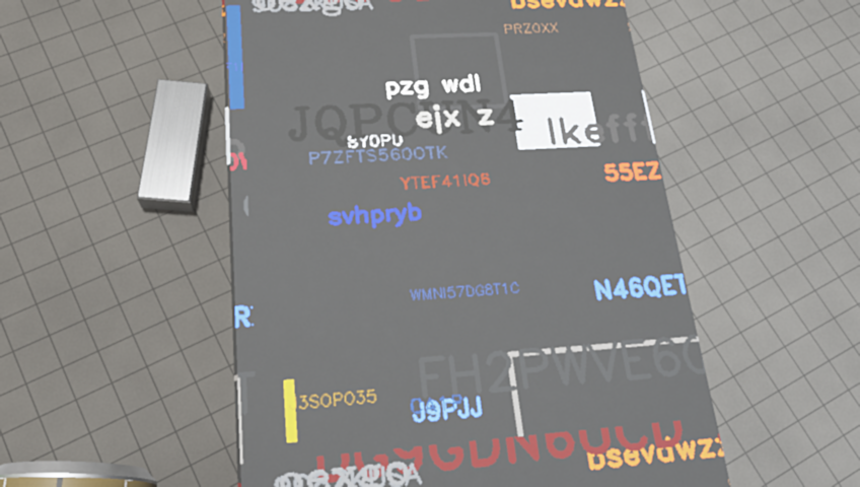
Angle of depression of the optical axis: 69 degrees
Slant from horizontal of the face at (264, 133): 0 degrees
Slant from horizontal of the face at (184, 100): 0 degrees
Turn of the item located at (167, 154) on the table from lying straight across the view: 88 degrees
